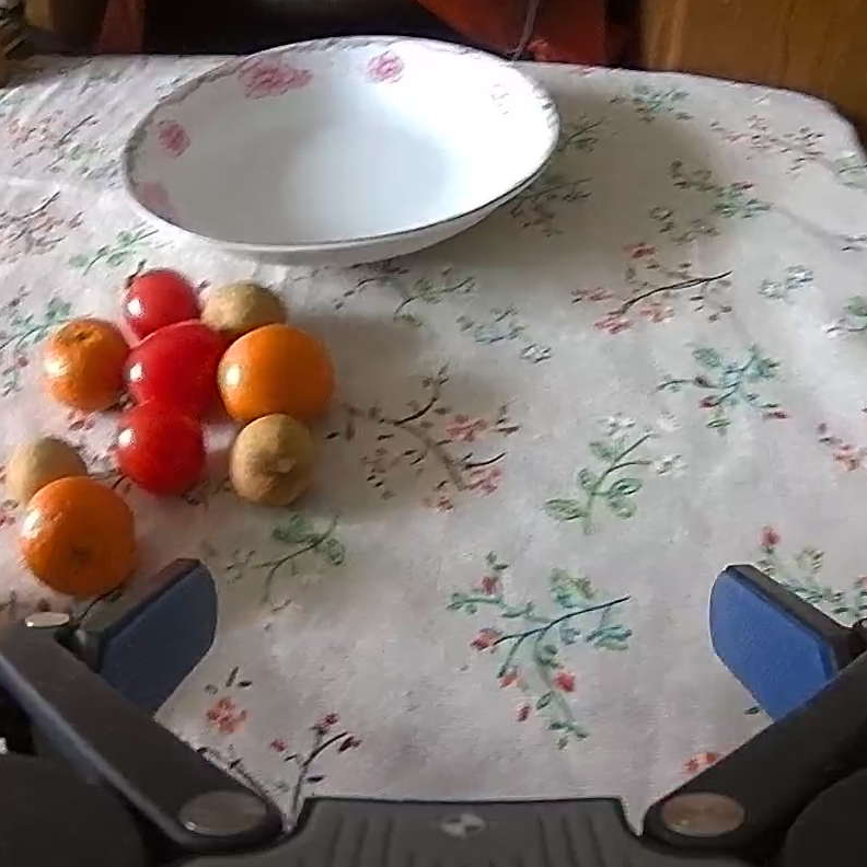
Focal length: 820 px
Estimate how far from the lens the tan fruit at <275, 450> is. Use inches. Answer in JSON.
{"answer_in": 8.8}
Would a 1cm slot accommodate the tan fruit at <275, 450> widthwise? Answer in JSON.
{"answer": false}
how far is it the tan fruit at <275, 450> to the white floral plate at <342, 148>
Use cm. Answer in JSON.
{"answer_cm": 19.0}
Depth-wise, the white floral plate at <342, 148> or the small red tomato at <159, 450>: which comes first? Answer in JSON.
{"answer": "small red tomato"}
